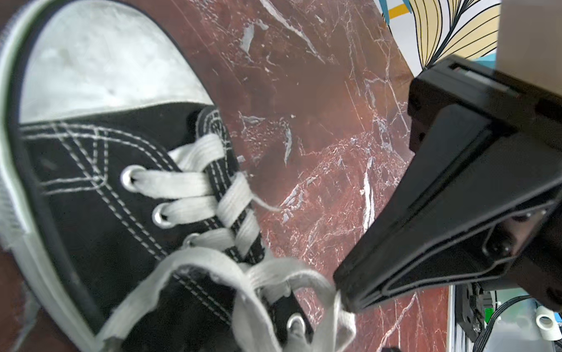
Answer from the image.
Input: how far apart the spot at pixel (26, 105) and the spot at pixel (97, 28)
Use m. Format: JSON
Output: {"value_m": 0.04}
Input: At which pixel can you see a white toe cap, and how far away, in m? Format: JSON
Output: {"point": [98, 56], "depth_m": 0.12}
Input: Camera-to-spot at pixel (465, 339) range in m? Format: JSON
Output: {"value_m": 0.32}
